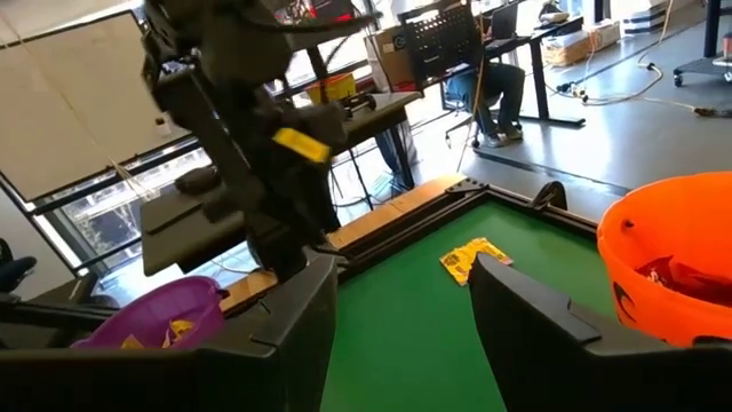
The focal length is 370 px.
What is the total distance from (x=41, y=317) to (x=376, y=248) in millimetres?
454

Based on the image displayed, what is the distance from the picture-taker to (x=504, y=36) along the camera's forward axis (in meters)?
2.769

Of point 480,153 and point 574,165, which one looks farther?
point 480,153

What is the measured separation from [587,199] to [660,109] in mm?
1363

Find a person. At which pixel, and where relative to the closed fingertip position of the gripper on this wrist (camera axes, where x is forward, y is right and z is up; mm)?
(494, 86), offset (2835, 965, 971)

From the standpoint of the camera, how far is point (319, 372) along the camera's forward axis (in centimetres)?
8.3

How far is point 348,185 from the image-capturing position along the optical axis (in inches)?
126.30

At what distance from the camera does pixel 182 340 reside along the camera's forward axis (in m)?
0.368

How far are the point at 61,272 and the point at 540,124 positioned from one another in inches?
161.43

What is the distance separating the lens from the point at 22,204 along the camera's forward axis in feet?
8.792

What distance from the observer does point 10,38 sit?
8.132 ft

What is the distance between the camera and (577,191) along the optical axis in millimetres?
2162

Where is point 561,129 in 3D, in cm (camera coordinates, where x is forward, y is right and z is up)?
(301.2, 154.2, 62.2)

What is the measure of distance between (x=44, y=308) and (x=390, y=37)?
87.34 inches

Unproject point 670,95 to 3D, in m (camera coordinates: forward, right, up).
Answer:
(2.847, 2.318, 0.858)

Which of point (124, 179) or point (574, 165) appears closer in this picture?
point (574, 165)

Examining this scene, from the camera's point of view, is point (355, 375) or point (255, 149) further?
point (355, 375)

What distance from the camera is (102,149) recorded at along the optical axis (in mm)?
2785
